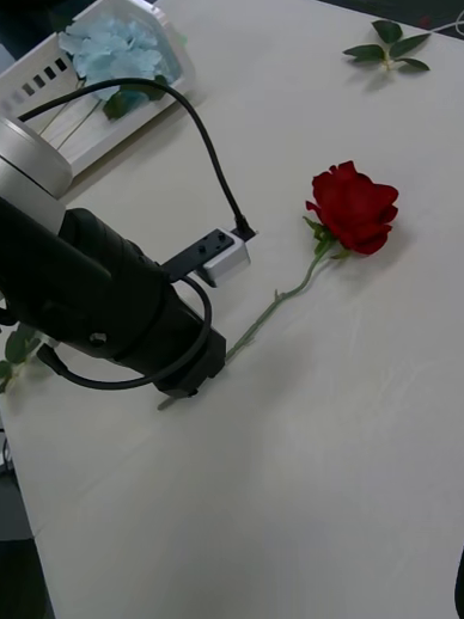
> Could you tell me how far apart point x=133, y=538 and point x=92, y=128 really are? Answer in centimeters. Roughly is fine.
Around 68cm
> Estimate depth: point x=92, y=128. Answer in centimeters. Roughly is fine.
Around 82cm
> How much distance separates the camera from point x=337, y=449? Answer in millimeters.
Around 375mm
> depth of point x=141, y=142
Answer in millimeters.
Around 745mm
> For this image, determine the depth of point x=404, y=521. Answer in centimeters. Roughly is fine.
Around 33cm
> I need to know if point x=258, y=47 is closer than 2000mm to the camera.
Yep
